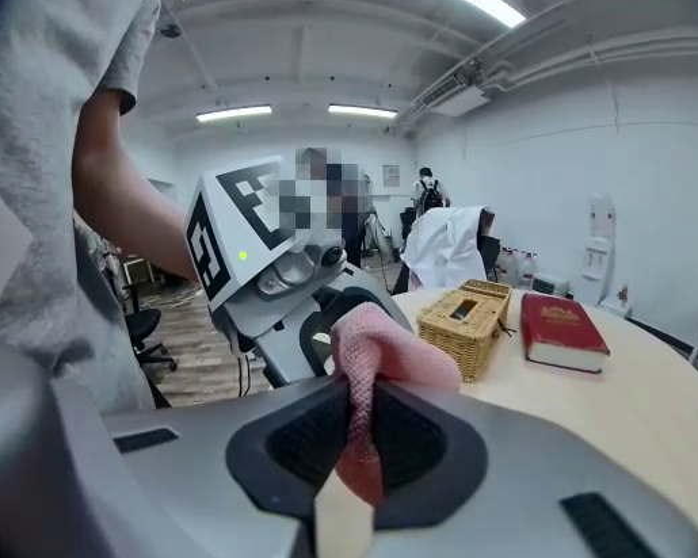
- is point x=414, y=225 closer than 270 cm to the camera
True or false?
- True.
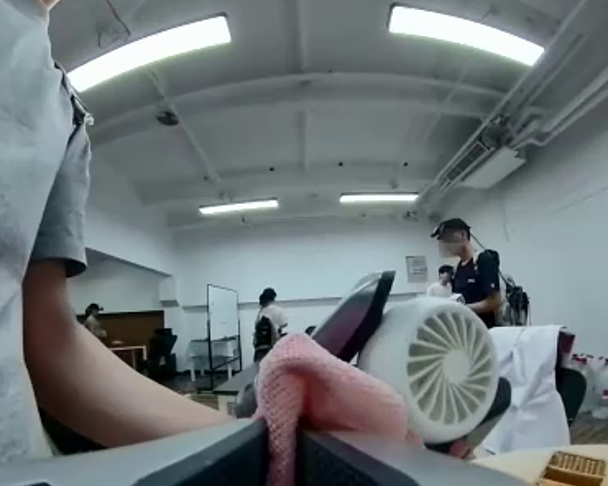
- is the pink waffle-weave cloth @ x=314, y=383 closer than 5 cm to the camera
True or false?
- False.
